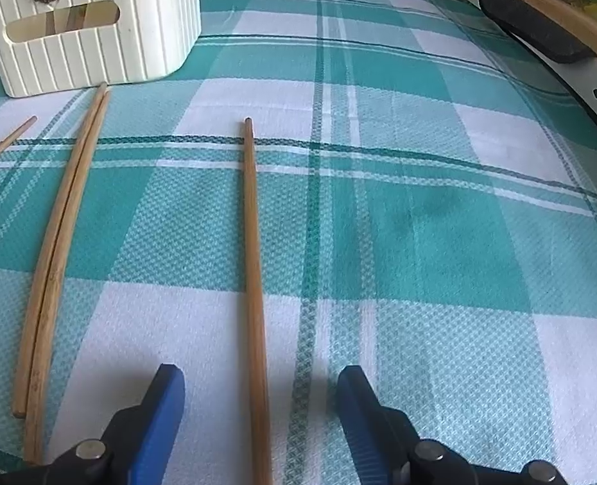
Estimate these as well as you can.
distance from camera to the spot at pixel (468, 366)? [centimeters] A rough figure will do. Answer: That's 13 cm.
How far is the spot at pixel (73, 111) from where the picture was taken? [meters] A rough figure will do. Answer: I'd estimate 0.23 m.
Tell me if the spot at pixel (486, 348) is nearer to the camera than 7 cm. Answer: nope
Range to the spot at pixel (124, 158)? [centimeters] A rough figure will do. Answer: 19 cm from the camera.
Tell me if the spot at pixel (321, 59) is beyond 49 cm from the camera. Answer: nope
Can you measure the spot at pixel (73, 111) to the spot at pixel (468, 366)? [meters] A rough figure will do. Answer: Estimated: 0.27 m.
